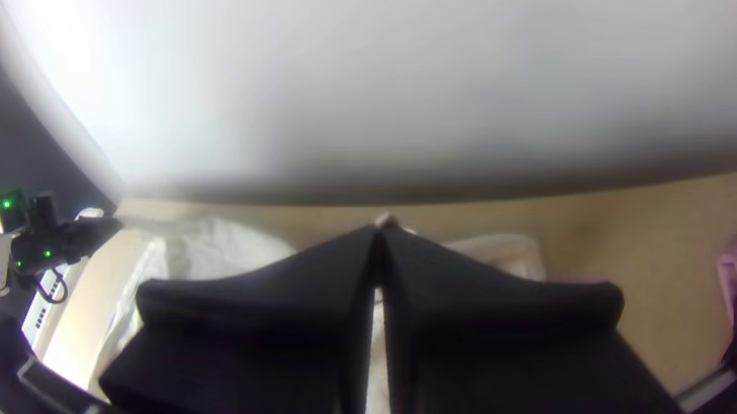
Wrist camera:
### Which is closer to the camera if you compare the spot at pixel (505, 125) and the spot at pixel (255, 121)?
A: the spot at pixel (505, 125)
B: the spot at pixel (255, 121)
A: the spot at pixel (505, 125)

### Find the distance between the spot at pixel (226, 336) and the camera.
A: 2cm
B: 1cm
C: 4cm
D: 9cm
C: 4cm

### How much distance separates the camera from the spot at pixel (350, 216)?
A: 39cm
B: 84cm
A: 39cm

